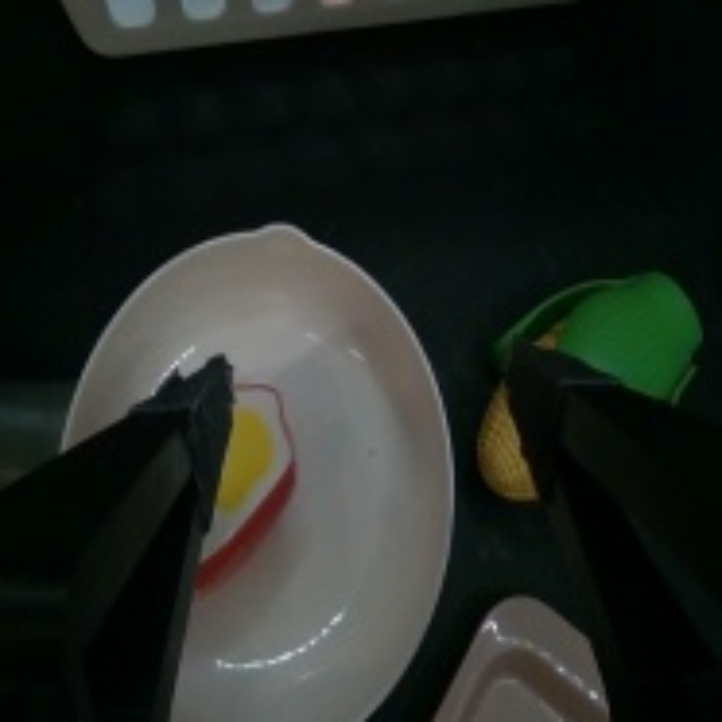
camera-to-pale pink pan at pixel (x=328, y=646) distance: 18.9 centimetres
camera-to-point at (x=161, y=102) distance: 22.0 centimetres
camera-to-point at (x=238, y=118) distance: 22.4 centimetres
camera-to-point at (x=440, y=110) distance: 23.8 centimetres
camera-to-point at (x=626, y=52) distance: 25.9 centimetres
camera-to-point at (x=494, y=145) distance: 23.8 centimetres
